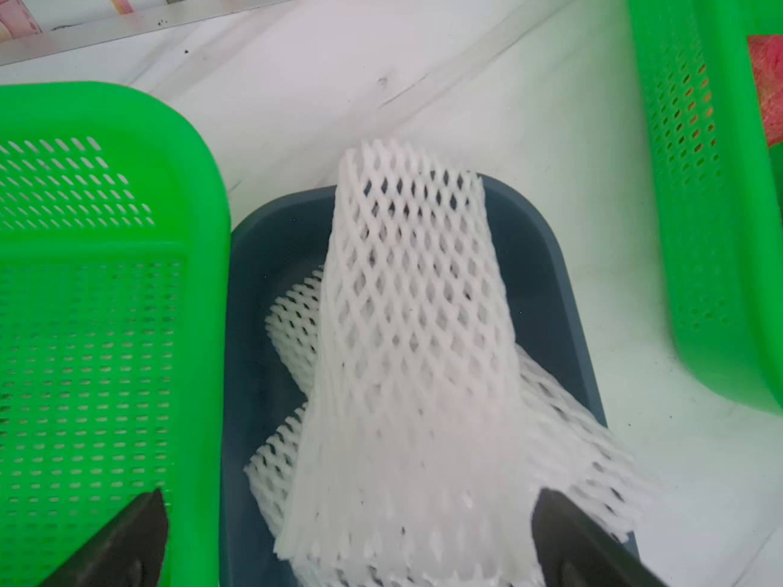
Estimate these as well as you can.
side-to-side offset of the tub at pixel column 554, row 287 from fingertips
Probably 0.090 m right.

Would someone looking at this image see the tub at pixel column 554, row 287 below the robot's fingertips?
No.

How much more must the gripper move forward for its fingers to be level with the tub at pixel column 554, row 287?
Around 0.097 m to go.

